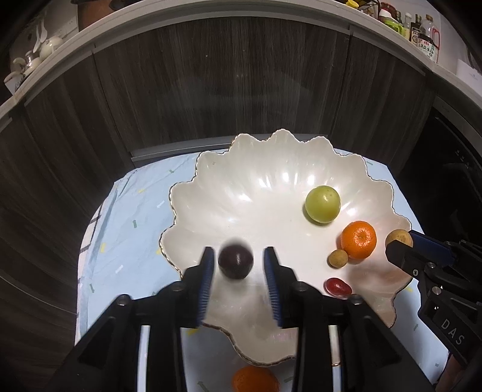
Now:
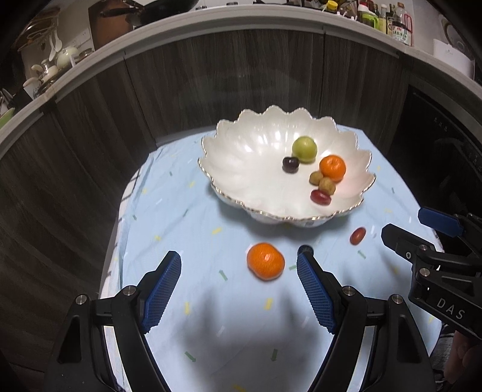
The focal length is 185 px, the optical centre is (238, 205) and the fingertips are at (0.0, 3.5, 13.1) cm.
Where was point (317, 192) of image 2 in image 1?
[335, 282]
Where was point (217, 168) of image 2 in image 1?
[194, 234]
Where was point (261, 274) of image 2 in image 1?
out of view
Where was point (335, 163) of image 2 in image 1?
[365, 237]
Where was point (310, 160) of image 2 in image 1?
[328, 221]
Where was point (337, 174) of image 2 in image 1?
[364, 252]
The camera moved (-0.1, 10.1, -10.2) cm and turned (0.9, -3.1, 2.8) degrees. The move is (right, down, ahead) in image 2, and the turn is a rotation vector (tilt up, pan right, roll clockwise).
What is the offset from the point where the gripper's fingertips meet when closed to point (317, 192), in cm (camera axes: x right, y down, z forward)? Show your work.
Match in image 1: (335, 282)
Lens distortion: too large to triangulate
Depth by eye ≈ 26.3 cm
Right of the camera ≈ 12.0 cm
Down from the camera ≈ -1.8 cm
From the fingertips = (right, down, depth) − fingertips = (12.0, -1.8, 26.3) − (0.0, 3.5, 13.1) = (12.0, -5.3, 13.2) cm
Would closing now pinch that exact spot? no
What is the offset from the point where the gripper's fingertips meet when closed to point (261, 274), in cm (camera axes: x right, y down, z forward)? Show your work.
Match in image 1: out of view, so can't triangulate
Depth by eye ≈ 19.2 cm
Right of the camera ≈ 2.5 cm
Down from the camera ≈ 7.6 cm
From the fingertips = (right, down, depth) − fingertips = (2.5, 7.6, 19.2) − (0.0, 3.5, 13.1) = (2.5, 4.1, 6.1) cm
Would closing now pinch that exact spot? no
